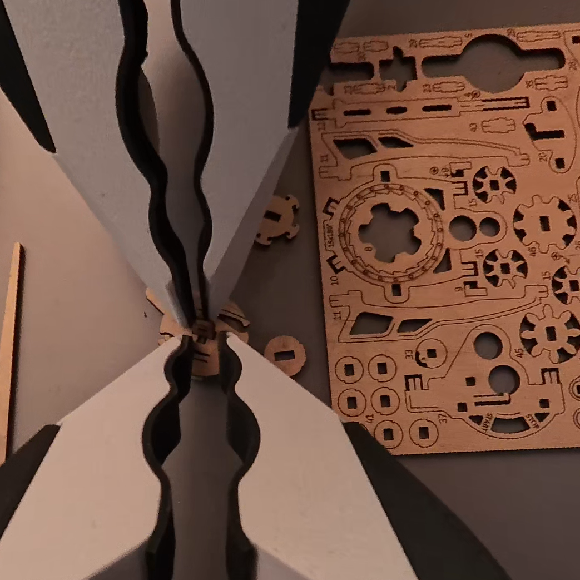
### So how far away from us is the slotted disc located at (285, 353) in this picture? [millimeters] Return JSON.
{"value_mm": 170}

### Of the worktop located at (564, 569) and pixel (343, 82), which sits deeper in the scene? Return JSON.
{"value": "pixel (343, 82)"}

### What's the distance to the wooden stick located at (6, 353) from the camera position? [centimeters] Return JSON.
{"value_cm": 14.9}

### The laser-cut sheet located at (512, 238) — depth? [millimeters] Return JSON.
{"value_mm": 195}

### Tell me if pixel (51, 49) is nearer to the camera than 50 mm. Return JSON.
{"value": false}

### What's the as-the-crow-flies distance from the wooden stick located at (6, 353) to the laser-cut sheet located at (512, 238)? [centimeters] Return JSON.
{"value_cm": 19.6}

